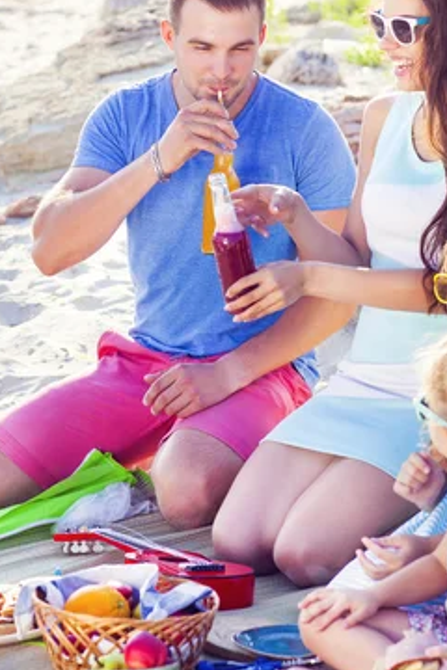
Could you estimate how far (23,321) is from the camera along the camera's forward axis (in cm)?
625

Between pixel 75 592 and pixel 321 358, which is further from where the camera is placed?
pixel 321 358

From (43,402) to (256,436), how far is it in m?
0.68

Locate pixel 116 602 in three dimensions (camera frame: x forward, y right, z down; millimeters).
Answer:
(3486, -243, 606)

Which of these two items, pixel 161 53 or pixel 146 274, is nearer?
pixel 146 274

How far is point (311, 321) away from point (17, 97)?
4687 mm

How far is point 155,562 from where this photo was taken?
382 cm

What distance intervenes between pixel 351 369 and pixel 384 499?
17.4 inches

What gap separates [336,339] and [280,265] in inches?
70.2

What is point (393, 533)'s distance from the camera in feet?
12.2

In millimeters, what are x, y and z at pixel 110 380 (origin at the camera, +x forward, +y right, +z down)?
(4661, -344, 139)

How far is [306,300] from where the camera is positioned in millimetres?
4485

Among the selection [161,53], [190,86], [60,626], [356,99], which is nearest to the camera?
[60,626]

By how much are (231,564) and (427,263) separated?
954mm

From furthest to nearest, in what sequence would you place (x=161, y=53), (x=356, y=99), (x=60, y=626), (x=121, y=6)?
(x=121, y=6)
(x=161, y=53)
(x=356, y=99)
(x=60, y=626)

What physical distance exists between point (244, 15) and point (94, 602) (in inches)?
68.8

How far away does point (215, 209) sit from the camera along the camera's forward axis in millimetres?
4081

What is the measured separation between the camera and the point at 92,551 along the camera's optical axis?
425 cm

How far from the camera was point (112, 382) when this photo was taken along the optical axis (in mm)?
4654

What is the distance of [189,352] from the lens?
15.2ft

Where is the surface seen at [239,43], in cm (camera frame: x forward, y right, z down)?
(433, 5, -83)

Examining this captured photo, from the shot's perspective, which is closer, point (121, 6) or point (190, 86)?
point (190, 86)

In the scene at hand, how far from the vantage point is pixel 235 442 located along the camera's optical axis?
4400 millimetres
